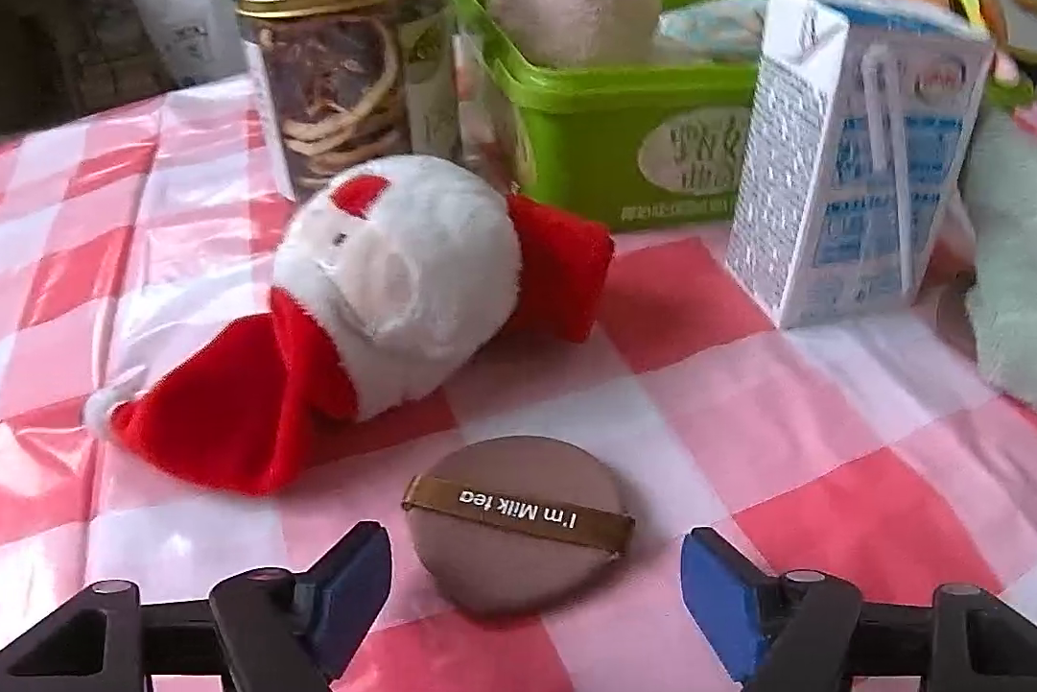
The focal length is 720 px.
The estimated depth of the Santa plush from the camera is 17.6 cm.
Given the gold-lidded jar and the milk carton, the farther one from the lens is the gold-lidded jar.
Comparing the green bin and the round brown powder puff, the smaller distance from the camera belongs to the round brown powder puff.
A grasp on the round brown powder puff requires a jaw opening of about 5.3 cm.
